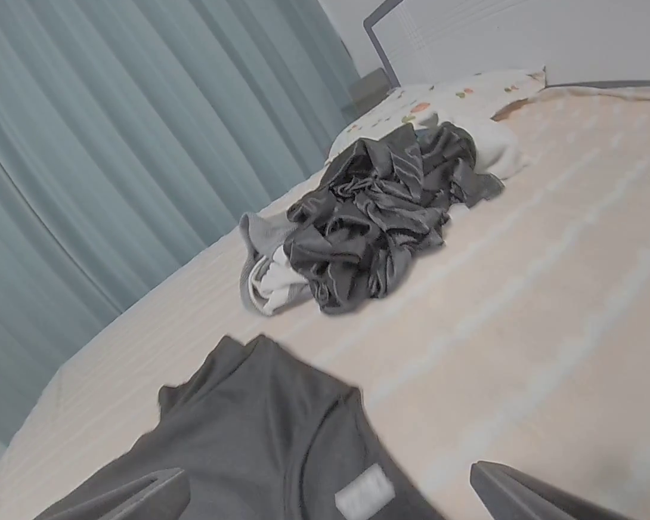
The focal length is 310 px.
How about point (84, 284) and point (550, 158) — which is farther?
point (84, 284)

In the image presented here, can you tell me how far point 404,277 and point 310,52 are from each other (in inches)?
60.82

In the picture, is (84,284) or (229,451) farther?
(84,284)

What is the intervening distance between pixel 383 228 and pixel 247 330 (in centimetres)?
22.3

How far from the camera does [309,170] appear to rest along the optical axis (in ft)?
5.20

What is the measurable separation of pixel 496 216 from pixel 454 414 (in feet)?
0.83

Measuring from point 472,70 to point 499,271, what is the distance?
3.019 feet

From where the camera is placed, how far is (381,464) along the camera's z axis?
6.16 inches

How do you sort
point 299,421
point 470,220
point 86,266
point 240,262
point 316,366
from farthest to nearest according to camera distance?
point 86,266
point 240,262
point 470,220
point 316,366
point 299,421

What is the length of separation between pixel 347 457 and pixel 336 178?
332 millimetres

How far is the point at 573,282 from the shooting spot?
0.656 ft

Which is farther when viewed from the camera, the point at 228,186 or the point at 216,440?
the point at 228,186

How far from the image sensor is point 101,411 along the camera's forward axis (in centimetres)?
43.9

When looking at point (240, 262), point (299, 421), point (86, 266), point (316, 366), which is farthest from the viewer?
point (86, 266)

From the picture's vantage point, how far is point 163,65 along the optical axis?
1.22 metres

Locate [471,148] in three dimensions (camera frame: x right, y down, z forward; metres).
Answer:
(0.184, -0.146, 0.368)

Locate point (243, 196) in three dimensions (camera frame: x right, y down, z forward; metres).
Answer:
(-0.395, -0.317, 1.494)

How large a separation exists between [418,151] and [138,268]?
1.49 metres

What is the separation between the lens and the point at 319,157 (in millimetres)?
1592

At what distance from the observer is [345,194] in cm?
38.7

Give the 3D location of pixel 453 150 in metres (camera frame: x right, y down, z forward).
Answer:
(0.161, -0.142, 0.373)

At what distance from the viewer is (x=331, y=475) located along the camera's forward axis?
0.16 metres

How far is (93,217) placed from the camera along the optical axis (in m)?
1.29
